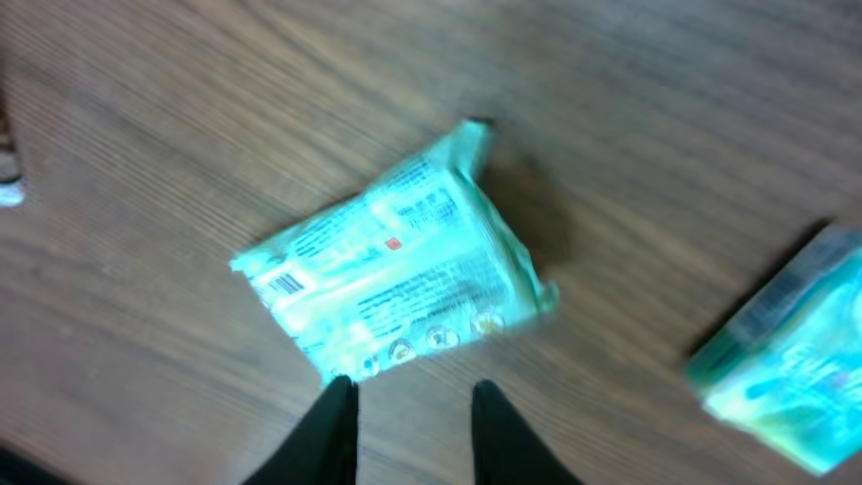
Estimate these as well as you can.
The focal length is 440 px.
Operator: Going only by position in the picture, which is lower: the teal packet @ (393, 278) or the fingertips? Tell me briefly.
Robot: The fingertips are lower in the picture.
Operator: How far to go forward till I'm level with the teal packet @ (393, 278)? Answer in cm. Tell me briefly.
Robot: 6.9 centimeters along the approach axis.
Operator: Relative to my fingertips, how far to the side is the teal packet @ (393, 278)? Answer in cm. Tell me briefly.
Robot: Roughly 1.3 centimeters to the left.
